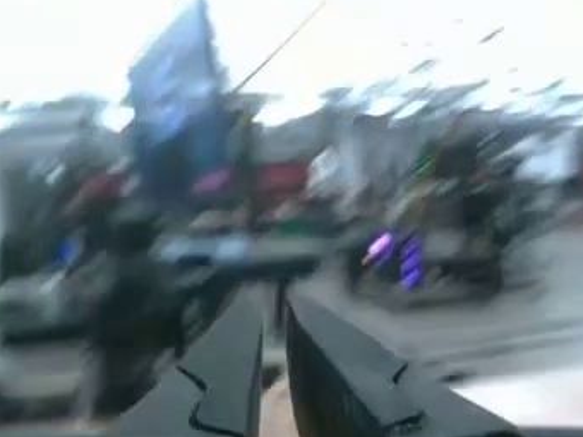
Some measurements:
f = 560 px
- Find the distance between point (388, 281) and the camera. [meters] Round it.
- 5.0 metres
- Can you tell how far point (362, 110) is from the camera (meters)? Round it.
- 5.0 metres
- depth check: point (172, 206) vs point (371, 316), which is farther
- point (371, 316)
